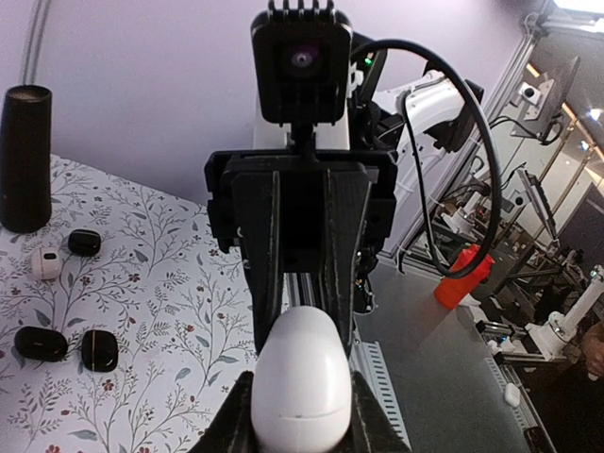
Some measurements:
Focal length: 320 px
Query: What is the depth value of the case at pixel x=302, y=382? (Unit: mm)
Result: approx. 68 millimeters
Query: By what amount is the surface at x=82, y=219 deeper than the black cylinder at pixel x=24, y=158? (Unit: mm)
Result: approx. 146 millimeters
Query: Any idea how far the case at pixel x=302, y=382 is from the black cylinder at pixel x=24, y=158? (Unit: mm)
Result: approx. 469 millimeters
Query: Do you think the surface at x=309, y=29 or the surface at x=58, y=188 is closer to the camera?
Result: the surface at x=309, y=29
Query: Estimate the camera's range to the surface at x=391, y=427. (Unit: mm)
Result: approx. 64 millimeters
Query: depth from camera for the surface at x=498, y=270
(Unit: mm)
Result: approx. 3167 millimeters
